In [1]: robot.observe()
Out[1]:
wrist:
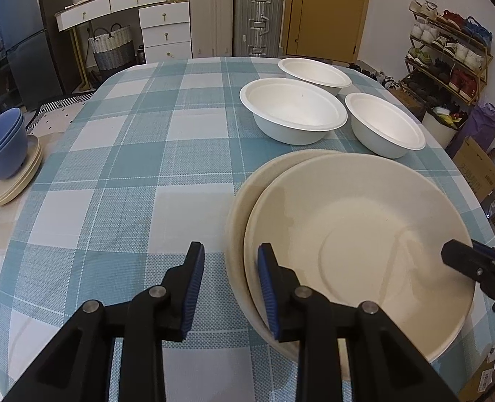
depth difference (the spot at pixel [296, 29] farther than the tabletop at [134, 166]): 56 inches
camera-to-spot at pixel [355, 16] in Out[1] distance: 61 inches
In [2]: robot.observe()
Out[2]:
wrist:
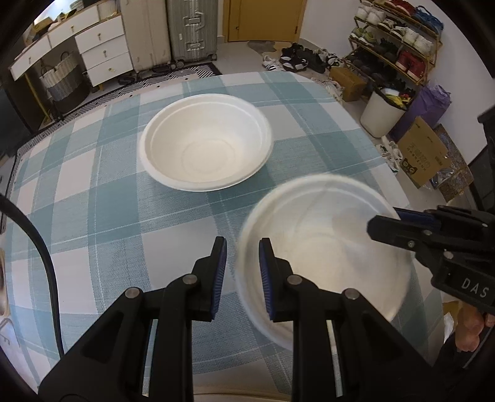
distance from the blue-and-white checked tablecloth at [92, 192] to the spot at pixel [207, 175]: 6 inches
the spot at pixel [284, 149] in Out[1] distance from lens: 10 inches
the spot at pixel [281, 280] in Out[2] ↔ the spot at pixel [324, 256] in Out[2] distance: 3 inches
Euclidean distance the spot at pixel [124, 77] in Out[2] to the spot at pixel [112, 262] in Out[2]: 58 inches
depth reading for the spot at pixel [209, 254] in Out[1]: 7 inches
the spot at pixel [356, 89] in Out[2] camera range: 40 inches
